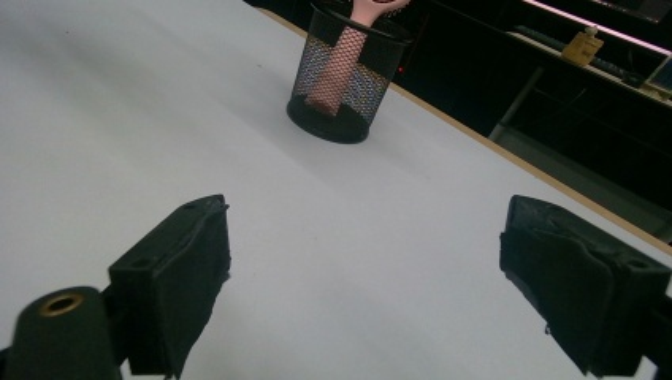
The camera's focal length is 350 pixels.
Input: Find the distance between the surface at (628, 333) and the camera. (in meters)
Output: About 0.065 m.
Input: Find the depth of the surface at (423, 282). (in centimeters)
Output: About 20.7 cm.
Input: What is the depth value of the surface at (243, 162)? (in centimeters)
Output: About 24.1 cm.
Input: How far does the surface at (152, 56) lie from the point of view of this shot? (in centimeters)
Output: About 32.2 cm.
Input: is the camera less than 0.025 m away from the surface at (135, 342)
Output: No.
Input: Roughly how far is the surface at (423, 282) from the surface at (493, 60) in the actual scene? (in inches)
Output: About 64.2 in.
